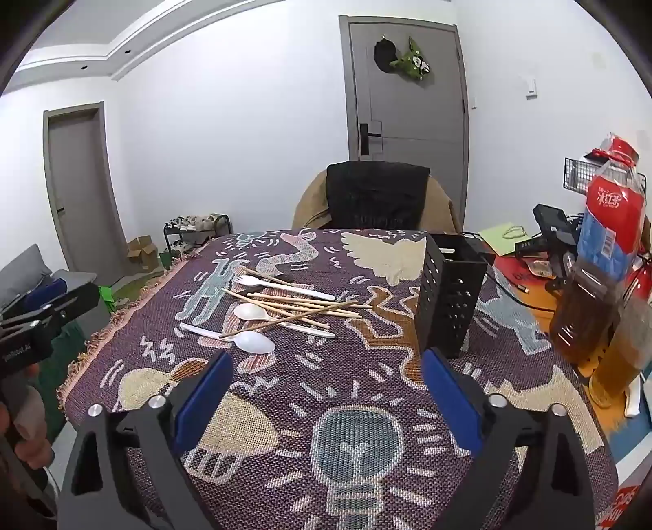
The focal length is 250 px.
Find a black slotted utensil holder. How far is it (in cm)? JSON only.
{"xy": [451, 277], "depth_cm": 20.4}
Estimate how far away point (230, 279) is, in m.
0.44
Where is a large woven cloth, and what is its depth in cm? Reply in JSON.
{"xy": [324, 433], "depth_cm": 19.0}
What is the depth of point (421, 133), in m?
1.44
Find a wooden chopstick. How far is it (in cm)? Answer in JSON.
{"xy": [329, 308], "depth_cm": 33.6}
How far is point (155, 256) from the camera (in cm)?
223.5
